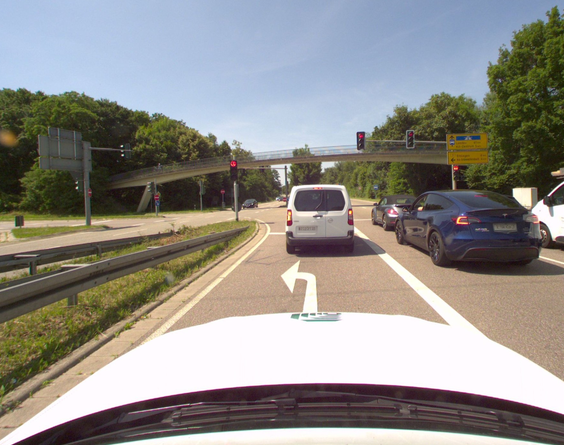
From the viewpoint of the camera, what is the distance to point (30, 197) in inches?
1914

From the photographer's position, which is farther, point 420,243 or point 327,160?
point 327,160

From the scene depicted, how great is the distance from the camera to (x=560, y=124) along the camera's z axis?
17.9 m

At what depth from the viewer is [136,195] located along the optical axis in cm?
5753

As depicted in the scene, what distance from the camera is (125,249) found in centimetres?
980

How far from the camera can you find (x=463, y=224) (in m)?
5.59

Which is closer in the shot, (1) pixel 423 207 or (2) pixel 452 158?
(1) pixel 423 207

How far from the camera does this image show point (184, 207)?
5624cm

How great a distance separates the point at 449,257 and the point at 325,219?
2929 millimetres

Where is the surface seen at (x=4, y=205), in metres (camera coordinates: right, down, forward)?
(-40.53, -2.71, 50.21)

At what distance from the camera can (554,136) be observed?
18.6 metres

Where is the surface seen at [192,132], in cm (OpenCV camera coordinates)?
(-1730, -1748, 6146)

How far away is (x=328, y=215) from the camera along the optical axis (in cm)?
771

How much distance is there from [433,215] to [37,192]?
57.2 metres

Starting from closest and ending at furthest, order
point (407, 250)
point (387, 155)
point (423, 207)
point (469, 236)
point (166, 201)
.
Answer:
point (469, 236) → point (423, 207) → point (407, 250) → point (387, 155) → point (166, 201)

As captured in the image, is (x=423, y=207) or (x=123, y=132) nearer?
(x=423, y=207)

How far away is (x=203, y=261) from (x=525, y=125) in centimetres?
2255

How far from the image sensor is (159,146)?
193 ft

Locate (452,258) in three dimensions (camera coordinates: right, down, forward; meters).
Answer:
(3.37, 0.70, 5.89)

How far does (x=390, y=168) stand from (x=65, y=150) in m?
48.7

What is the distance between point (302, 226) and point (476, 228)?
391 centimetres

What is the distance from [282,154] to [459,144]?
2217 centimetres

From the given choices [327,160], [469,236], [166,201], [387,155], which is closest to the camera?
[469,236]
